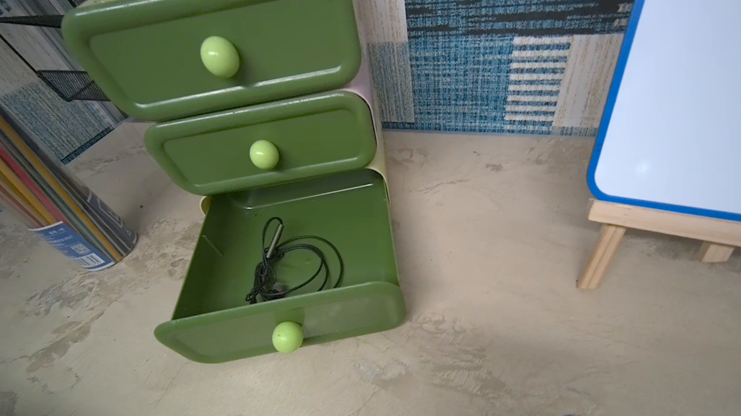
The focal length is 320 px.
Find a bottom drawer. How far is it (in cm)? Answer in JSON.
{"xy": [218, 328], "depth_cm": 25.8}
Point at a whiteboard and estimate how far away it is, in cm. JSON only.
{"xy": [732, 132], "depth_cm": 20.8}
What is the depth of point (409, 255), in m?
0.353
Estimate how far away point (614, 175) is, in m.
0.243
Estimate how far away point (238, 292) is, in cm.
34.8
